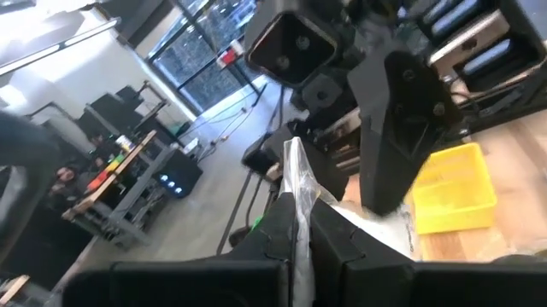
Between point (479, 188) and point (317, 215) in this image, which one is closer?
point (317, 215)

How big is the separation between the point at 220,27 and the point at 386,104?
4.757m

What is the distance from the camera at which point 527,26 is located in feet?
0.389

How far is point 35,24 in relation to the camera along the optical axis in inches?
149.79

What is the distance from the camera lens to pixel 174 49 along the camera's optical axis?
482.4 cm

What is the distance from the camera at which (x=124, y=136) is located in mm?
3452

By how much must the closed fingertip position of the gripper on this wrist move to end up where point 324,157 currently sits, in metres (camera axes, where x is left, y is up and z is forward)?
(-0.023, 0.018, 0.076)

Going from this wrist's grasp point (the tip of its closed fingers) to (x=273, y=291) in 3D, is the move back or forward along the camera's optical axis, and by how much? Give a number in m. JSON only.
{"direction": "back", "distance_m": 0.075}

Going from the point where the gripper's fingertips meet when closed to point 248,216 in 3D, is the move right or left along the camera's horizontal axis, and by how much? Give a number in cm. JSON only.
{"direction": "left", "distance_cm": 23.8}

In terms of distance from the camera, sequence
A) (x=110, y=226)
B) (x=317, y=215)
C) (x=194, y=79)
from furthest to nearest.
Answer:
(x=194, y=79)
(x=110, y=226)
(x=317, y=215)

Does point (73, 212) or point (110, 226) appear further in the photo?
point (110, 226)

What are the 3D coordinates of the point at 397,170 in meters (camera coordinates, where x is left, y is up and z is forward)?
(-0.053, -0.006, 0.120)

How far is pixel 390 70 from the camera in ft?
0.424

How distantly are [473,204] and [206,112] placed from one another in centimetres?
540.5

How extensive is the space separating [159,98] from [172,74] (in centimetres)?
90.6

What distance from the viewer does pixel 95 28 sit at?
431.2cm

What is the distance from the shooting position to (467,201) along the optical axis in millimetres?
386

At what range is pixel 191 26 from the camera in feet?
14.892

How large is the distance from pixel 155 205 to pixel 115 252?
0.789 m

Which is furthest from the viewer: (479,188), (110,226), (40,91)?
(40,91)

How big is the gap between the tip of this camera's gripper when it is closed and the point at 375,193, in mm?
30

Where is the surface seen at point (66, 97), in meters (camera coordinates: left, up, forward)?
(2.971, 0.834, 3.891)

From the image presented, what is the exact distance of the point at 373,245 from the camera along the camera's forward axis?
0.065m

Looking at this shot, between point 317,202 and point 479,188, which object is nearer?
point 317,202

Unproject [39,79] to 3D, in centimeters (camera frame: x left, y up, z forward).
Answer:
(323.0, 105.0, 375.2)

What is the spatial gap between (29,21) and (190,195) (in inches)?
123.04

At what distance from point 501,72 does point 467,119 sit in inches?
15.59
